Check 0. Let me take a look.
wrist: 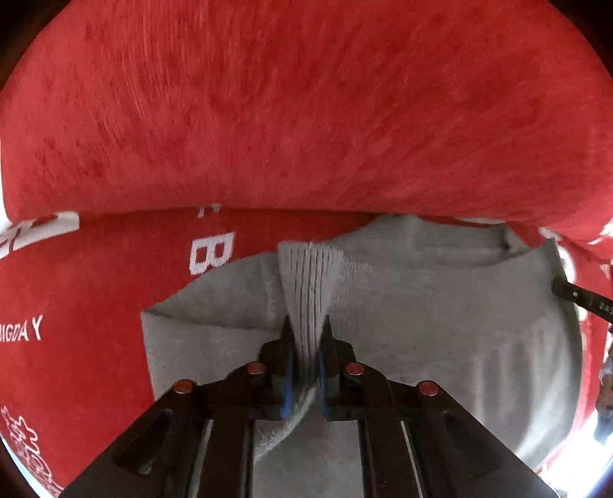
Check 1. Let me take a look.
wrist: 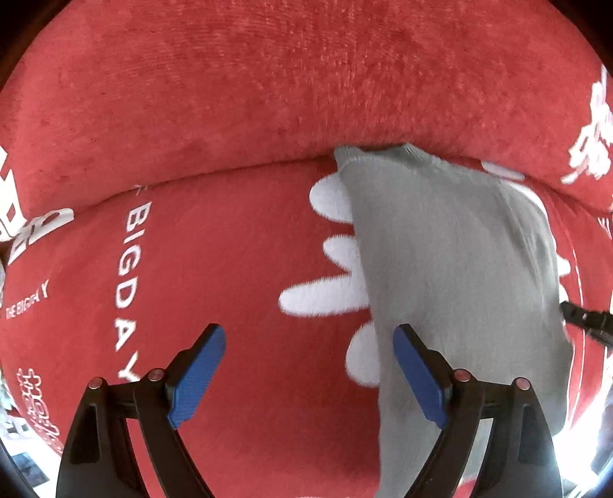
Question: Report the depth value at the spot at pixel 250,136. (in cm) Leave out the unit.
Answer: 14.8

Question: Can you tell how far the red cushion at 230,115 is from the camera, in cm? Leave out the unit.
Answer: 12.4

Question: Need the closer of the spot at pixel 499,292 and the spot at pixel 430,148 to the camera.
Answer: spot at pixel 499,292

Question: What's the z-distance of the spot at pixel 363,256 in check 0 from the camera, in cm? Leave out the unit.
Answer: 16.8

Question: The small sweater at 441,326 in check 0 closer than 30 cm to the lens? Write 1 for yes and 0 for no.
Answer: 1

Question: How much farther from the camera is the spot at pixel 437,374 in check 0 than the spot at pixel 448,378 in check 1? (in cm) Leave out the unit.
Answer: 6.2

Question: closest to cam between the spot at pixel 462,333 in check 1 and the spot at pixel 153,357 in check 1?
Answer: spot at pixel 462,333 in check 1

